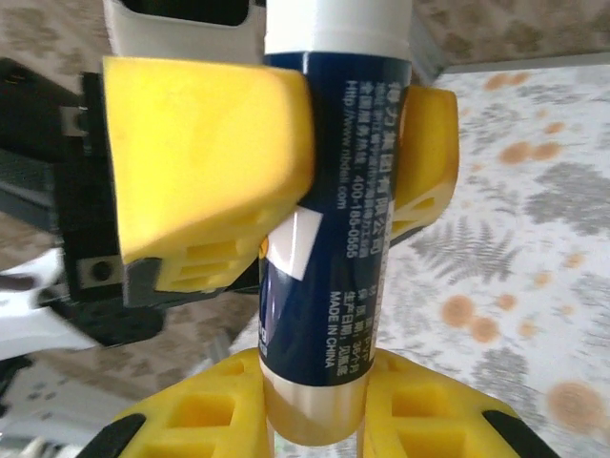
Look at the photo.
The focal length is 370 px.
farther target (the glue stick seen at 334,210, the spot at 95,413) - The spot at 95,413
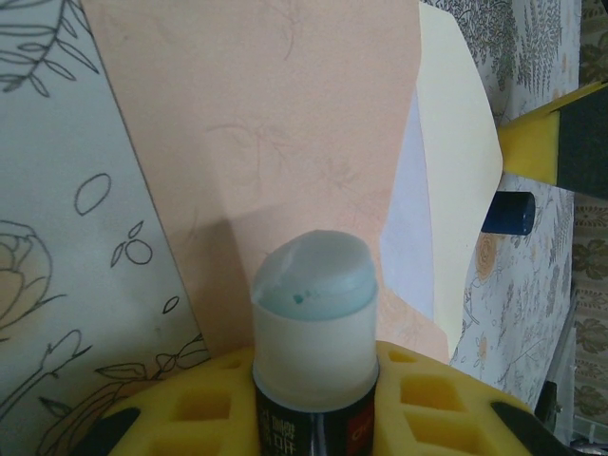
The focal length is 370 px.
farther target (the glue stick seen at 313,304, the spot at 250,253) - The spot at 250,253
